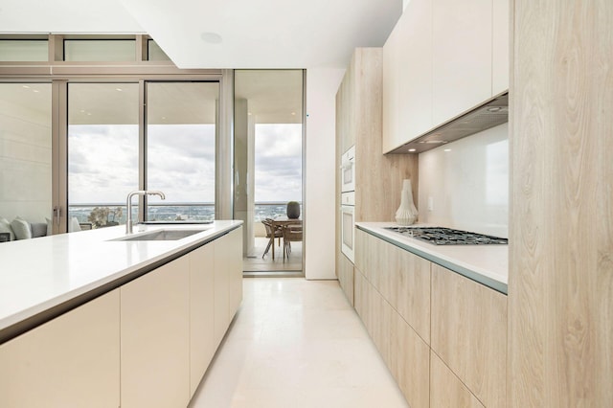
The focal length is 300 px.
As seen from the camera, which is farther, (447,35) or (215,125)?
(215,125)

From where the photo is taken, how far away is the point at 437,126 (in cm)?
171

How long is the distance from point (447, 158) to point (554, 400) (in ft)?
6.11

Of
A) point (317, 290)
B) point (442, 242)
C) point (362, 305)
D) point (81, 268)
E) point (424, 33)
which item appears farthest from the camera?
point (317, 290)

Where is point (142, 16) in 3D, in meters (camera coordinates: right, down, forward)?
(-1.60, -1.83, 2.94)

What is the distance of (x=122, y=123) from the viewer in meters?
4.23

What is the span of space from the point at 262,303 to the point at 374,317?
141 centimetres

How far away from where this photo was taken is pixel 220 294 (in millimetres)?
2129

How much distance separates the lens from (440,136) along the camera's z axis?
2.00 metres

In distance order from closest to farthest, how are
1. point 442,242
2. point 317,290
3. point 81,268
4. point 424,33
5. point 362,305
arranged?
point 81,268
point 442,242
point 424,33
point 362,305
point 317,290

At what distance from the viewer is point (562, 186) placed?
0.62m

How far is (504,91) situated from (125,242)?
5.66 feet

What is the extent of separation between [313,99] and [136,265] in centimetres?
363

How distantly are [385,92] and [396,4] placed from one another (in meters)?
0.90

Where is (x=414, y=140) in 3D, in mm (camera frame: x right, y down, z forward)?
(759, -449, 2121)

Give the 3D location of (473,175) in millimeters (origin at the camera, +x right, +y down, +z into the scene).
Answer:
(1059, -179, 1908)

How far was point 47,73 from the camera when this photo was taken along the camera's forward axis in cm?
407

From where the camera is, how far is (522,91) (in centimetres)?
74

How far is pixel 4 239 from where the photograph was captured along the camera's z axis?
4.10 m

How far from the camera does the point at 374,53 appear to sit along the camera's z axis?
2801mm

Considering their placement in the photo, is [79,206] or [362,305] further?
[79,206]

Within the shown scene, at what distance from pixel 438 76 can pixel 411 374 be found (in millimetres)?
1565

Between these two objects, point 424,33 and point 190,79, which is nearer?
point 424,33
